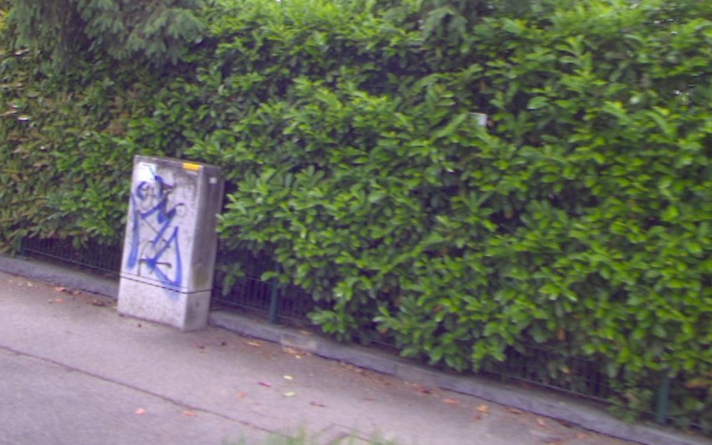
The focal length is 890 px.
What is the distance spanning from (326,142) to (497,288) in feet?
4.62

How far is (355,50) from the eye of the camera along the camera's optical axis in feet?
19.6

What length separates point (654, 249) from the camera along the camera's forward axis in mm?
5147

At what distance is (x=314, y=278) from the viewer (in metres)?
6.01

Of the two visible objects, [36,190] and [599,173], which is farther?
[36,190]

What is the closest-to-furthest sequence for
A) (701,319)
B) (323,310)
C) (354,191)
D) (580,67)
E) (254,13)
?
1. (701,319)
2. (580,67)
3. (354,191)
4. (254,13)
5. (323,310)

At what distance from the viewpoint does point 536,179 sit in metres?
5.46

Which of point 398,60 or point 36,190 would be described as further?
point 36,190

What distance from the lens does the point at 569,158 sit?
5324mm

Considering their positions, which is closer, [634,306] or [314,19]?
[634,306]

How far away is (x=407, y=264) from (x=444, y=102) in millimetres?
1017

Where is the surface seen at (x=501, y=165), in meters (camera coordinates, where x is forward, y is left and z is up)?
(5.48, -0.85, 0.34)

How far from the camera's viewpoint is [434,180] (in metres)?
5.61

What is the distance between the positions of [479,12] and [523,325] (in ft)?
6.25

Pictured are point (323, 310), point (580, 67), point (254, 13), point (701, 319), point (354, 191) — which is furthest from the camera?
point (323, 310)

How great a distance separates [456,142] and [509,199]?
0.46m

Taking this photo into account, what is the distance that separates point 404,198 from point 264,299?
1.76m

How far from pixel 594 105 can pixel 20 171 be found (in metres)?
4.50

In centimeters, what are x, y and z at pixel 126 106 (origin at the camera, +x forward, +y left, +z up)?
(672, 178, 86)

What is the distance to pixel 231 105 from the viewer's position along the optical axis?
20.6 ft

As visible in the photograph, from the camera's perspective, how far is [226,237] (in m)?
6.22

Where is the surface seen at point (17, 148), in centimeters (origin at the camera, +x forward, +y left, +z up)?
(719, 284, 59)

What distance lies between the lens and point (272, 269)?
6.59m
